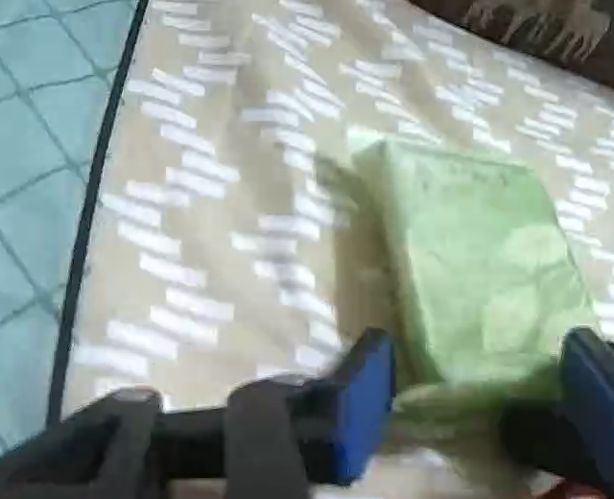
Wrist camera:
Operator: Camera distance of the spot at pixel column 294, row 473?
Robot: 80mm
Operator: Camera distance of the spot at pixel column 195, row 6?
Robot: 207mm
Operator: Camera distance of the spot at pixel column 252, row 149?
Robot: 182mm
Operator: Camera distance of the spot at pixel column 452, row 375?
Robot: 141mm
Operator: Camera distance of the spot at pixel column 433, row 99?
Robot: 220mm
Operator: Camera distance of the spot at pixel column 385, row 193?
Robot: 169mm
